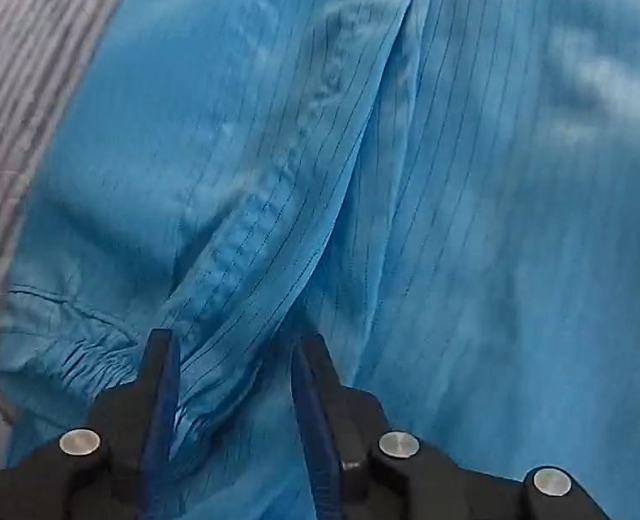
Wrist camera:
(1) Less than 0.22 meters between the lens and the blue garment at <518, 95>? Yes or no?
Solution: yes
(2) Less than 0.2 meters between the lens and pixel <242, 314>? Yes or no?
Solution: yes
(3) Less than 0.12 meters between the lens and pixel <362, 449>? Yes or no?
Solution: yes
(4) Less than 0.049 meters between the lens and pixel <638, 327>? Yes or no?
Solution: no
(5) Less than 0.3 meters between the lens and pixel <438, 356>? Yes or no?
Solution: yes
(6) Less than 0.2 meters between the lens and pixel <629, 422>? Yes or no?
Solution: yes
